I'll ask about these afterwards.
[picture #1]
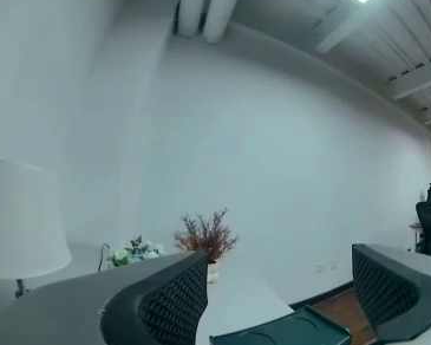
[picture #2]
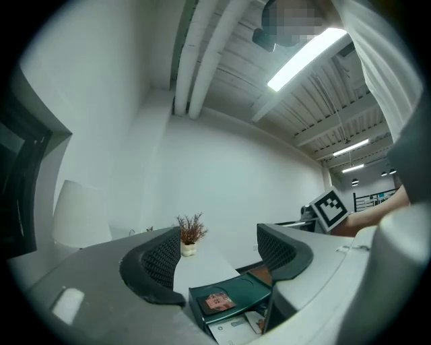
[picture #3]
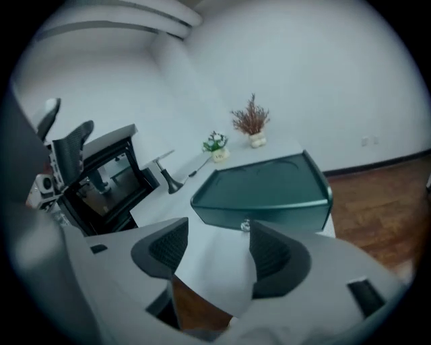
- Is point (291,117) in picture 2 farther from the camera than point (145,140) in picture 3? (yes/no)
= yes
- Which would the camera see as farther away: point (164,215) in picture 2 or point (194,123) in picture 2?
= point (194,123) in picture 2
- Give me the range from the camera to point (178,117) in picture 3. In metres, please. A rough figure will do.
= 1.1
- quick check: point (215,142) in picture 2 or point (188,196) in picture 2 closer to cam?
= point (188,196) in picture 2
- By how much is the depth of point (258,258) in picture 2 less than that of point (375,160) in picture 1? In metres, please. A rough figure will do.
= 0.3
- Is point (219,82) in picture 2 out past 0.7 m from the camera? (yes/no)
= yes
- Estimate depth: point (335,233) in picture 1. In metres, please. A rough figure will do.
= 1.4
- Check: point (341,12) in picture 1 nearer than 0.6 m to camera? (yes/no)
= no
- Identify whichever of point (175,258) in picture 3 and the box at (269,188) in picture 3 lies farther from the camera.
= box at (269,188) in picture 3
